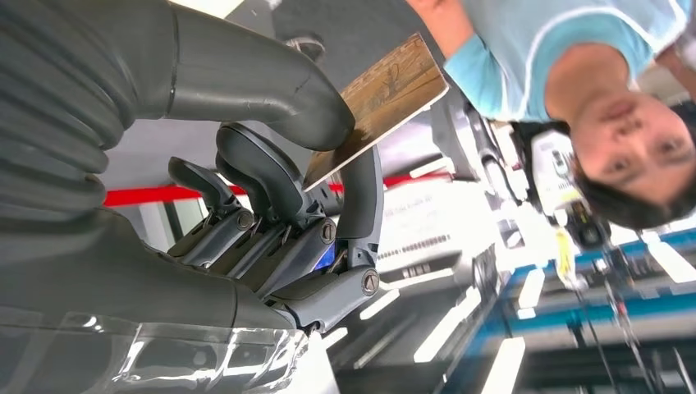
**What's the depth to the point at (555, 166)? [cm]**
162.0 cm.

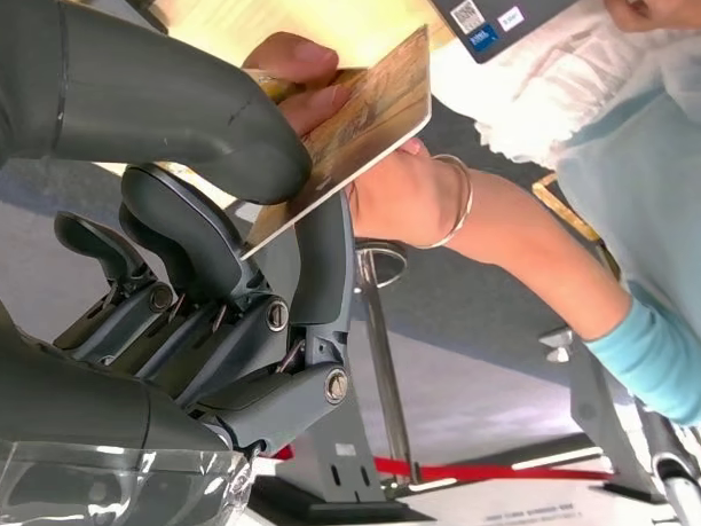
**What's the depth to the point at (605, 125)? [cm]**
68.9 cm.

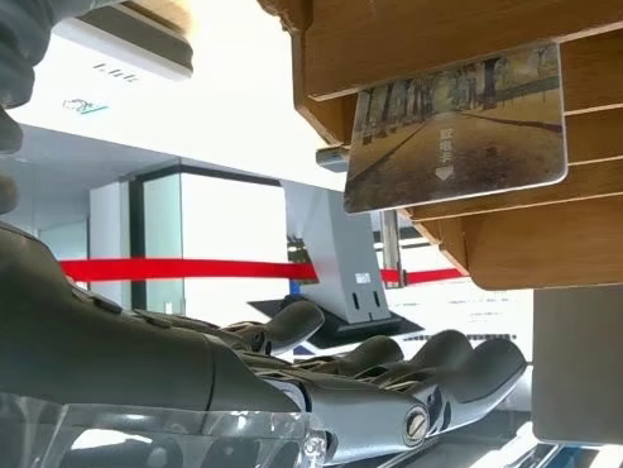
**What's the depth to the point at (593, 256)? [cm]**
21.8 cm.

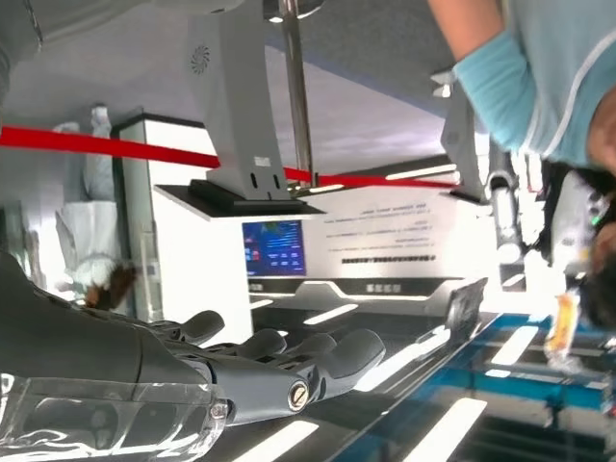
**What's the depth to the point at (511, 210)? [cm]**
173.2 cm.

